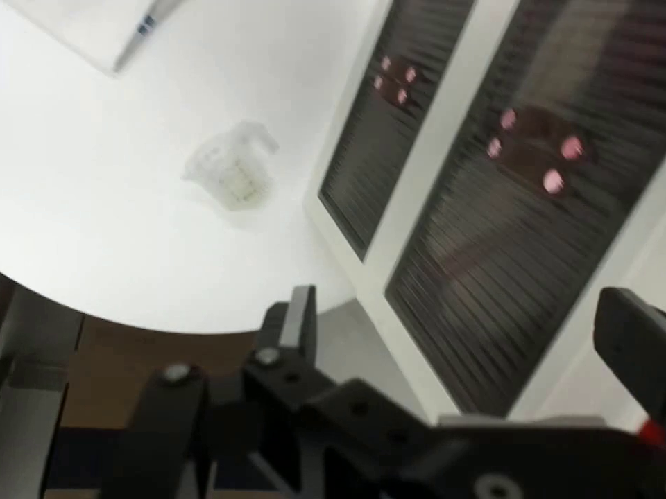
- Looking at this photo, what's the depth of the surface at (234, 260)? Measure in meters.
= 0.812
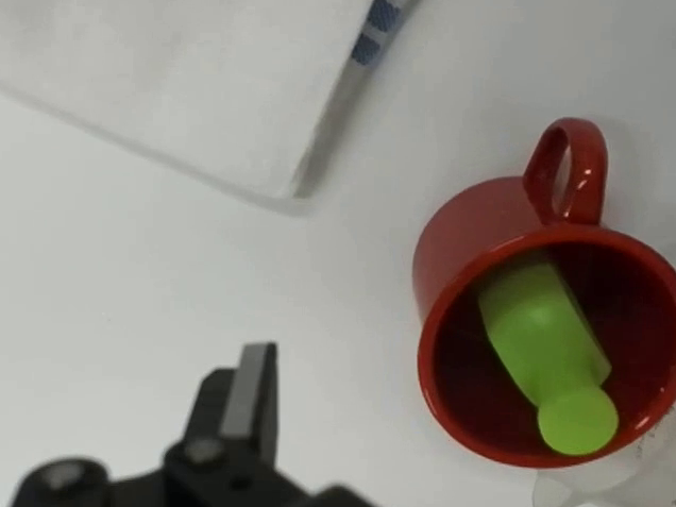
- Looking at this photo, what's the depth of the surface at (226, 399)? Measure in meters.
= 0.135
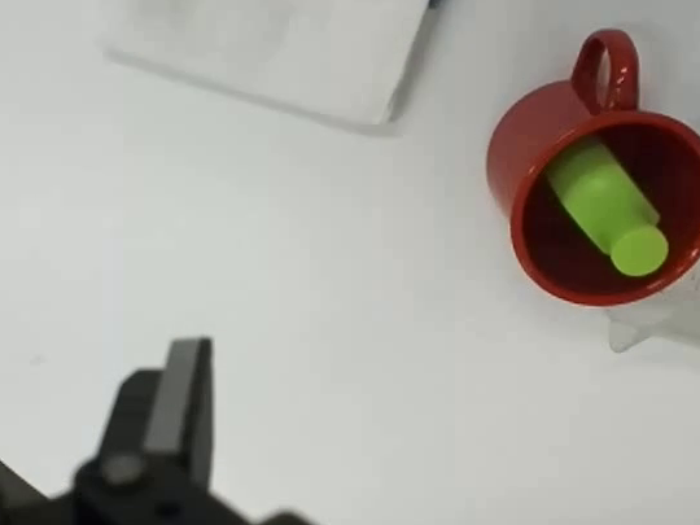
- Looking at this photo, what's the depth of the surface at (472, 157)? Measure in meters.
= 0.484
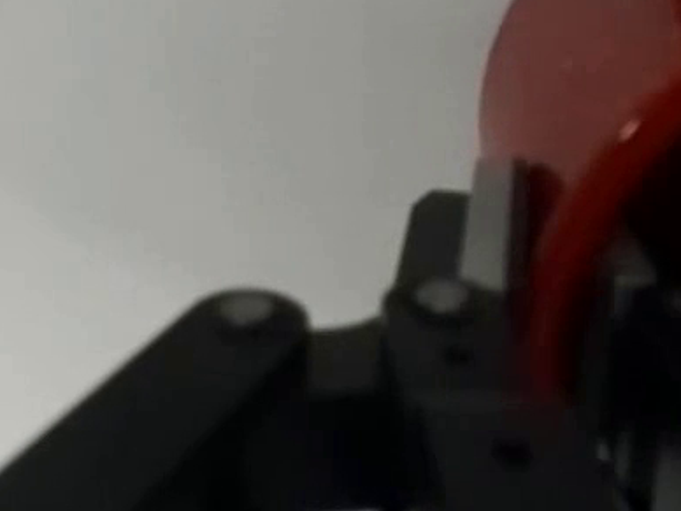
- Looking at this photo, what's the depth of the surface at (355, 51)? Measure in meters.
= 0.225
